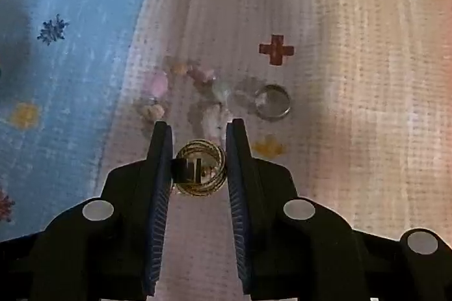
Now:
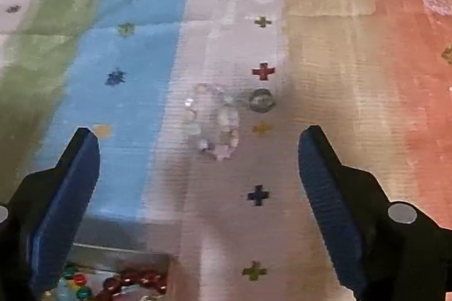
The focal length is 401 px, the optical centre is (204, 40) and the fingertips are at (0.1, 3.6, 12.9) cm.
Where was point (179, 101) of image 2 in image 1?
[142, 82]
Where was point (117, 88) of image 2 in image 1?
[52, 48]
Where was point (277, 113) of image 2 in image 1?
[293, 126]
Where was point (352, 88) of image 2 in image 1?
[403, 97]
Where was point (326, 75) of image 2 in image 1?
[370, 70]
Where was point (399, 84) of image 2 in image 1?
out of view
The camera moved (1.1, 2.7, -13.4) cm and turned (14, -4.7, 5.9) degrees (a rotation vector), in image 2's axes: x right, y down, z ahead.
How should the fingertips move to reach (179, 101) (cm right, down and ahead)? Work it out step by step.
In image 1: (142, 82)
Lens distortion: small
With the camera's turn undone = (142, 82) rotated by (-14, 4.7, -5.9) degrees = (183, 190)
Shift in y = 190 - 101 = 89 px
Pixels from centre = 190 - 40 = 150 px
Depth = (focal length * move down - pixels from centre * move ahead) / shift = (401 * 2.7 - 150 * (-13.4)) / 89 = (1082.7 - (-2010)) / 89 = 3092.7 / 89 = 34.7 cm
Right of the camera = (x - centre x) * depth / focal length = (179 - 204) * 34.7 / 401 = -2.2 cm
Down from the camera = (y - centre y) * depth / focal length = (101 - 40) * 34.7 / 401 = 5.3 cm
From the fingertips = (right, down, depth) - fingertips = (-2.2, 5.3, 34.7) - (0.1, 3.6, 12.9) = (-2.3, 1.7, 21.8) cm
Would closing now pinch that exact spot? no
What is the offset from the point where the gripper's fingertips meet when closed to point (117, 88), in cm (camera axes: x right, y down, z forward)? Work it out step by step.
In image 1: (52, 48)
Lens distortion: small
With the camera's turn undone = (52, 48) rotated by (-14, 4.7, -5.9) degrees = (90, 161)
Shift in y = 161 - 88 = 73 px
Pixels from centre = 161 - 40 = 121 px
Depth = (focal length * move down - pixels from centre * move ahead) / shift = (401 * 2.7 - 121 * (-13.4)) / 73 = (1082.7 - (-1621.4)) / 73 = 2704.1 / 73 = 37.0 cm
Right of the camera: about -8.3 cm
Down from the camera: about 4.6 cm
From the fingertips = (right, down, depth) - fingertips = (-8.3, 4.6, 37.0) - (0.1, 3.6, 12.9) = (-8.4, 1.0, 24.1) cm
Would closing now pinch that exact spot? no
